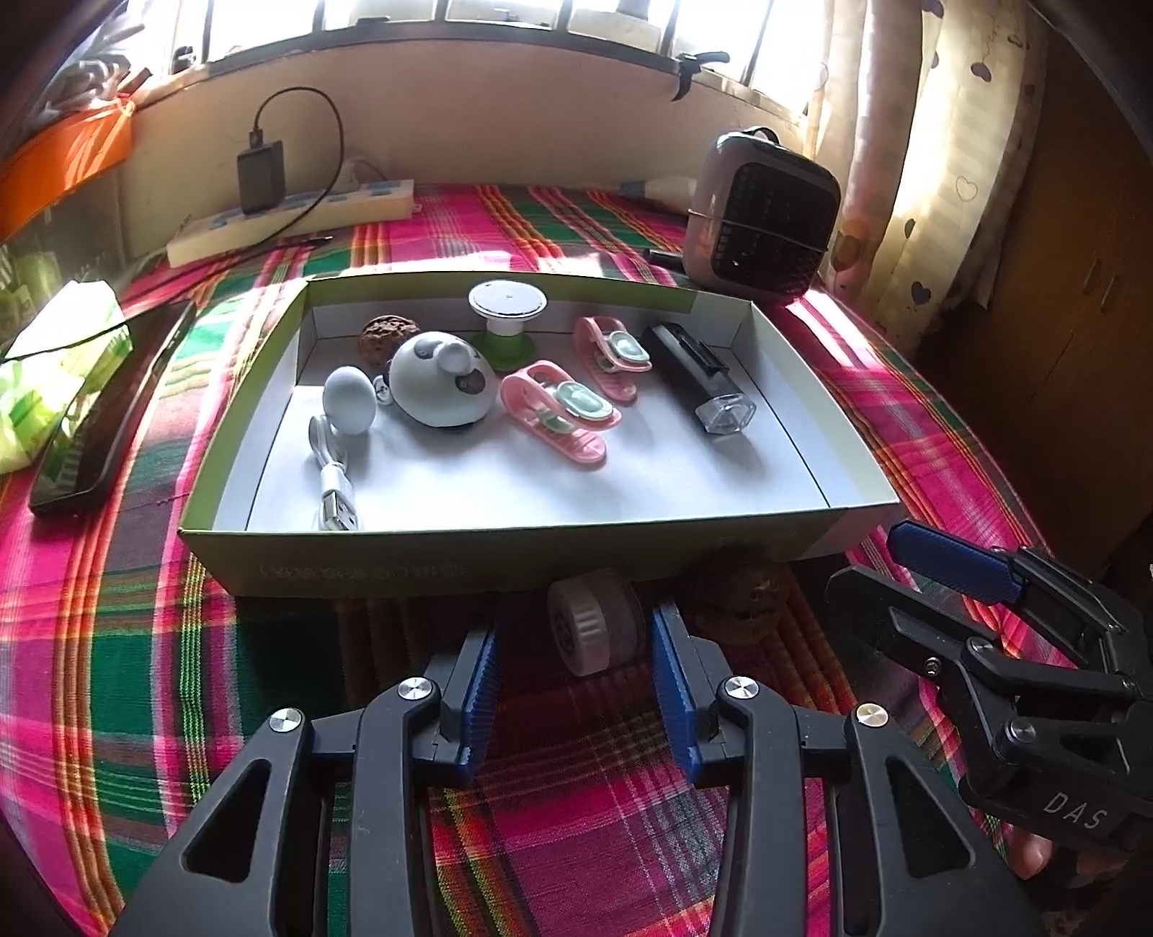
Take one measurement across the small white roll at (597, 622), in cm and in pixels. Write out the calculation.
Actual size ≈ 2.5 cm
Edge pixels: (582, 574), (611, 667)
Size in the image = sqrt((611 - 582)^2 + (667 - 574)^2) = 97 px
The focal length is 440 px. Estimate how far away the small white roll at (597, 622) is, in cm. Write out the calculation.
Depth = focal length * actual size / size in the image = 440 * 2.5 / 97 = 11.3 cm
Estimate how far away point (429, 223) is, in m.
0.32
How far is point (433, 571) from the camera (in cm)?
11.1
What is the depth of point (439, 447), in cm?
16.2
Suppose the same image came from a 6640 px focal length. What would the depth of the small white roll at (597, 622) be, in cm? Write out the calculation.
Depth = focal length * actual size / size in the image = 6640 * 2.5 / 97 = 171.1 cm
